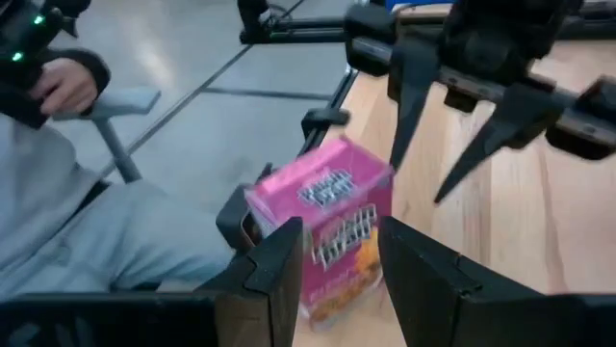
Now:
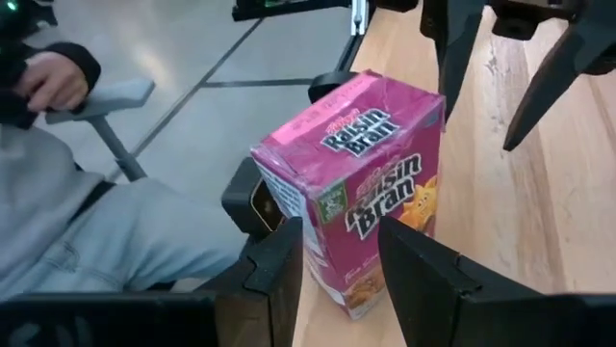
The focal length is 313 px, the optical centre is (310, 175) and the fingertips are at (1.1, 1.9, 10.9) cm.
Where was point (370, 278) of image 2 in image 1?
[331, 298]
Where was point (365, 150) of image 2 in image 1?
[329, 202]
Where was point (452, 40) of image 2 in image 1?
[403, 116]
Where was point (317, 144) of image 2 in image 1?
[294, 193]
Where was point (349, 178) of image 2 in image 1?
[315, 223]
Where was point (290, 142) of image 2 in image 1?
[275, 190]
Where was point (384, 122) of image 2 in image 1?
[346, 181]
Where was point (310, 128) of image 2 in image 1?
[291, 180]
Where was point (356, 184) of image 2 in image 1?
[320, 227]
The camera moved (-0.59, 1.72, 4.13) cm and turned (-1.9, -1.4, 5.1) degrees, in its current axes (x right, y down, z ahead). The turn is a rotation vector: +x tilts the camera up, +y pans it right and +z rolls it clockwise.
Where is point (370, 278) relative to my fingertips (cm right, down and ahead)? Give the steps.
In image 1: (331, 298)
Lens distortion: small
With the camera's turn undone = (331, 298) rotated by (1.9, 1.4, -5.1) degrees = (349, 284)
Disparity in x = 349 − 370 = -21 px
Pixels from centre = 349 − 310 = 39 px
Depth = (focal length × move right − pixels from centre × move ahead) ÷ disparity = (313 × (-0.59) − 39 × 4.13) ÷ (-21) = (-184.67 − 161.07) ÷ (-21) = -345.74 ÷ (-21) = 16.5 cm
Right of the camera = (x − centre x) × depth ÷ focal length = (370 − 310) × 16.5 ÷ 313 = 3.2 cm
Down from the camera = (y − centre y) × depth ÷ focal length = (278 − 175) × 16.5 ÷ 313 = 5.4 cm
Offset = (right, down, depth) − fingertips = (3.2, 5.4, 16.5) − (1.1, 1.9, 10.9) = (2.1, 3.5, 5.6) cm
Would closing now pinch that exact spot? no
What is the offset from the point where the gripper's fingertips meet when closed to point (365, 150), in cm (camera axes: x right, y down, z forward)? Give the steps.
In image 1: (329, 202)
Lens distortion: small
With the camera's turn undone = (329, 202) rotated by (1.9, 1.4, -5.1) degrees = (338, 189)
Disparity in y = 189 − 150 = 39 px
Pixels from centre = 189 − 175 = 14 px
Depth = (focal length × move down − pixels from centre × move ahead) ÷ disparity = (313 × 1.72 − 14 × 4.13) ÷ 39 = (538.36 − 57.82) ÷ 39 = 480.54 ÷ 39 = 12.3 cm
Right of the camera = (x − centre x) × depth ÷ focal length = (365 − 310) × 12.3 ÷ 313 = 2.2 cm
Down from the camera = (y − centre y) × depth ÷ focal length = (150 − 175) × 12.3 ÷ 313 = -1.0 cm
Offset = (right, down, depth) − fingertips = (2.2, -1.0, 12.3) − (1.1, 1.9, 10.9) = (1.1, -2.9, 1.4) cm
Would closing now pinch that exact spot? no
